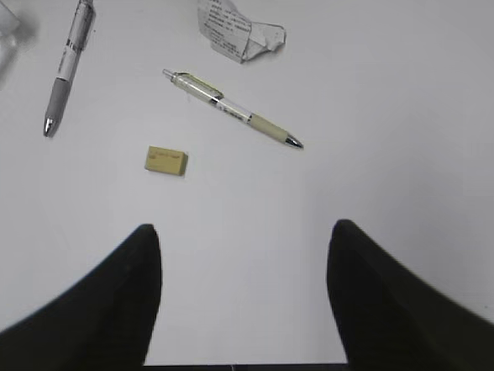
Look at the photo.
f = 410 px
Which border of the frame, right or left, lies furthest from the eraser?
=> Right
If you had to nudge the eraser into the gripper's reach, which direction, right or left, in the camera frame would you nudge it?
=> Right
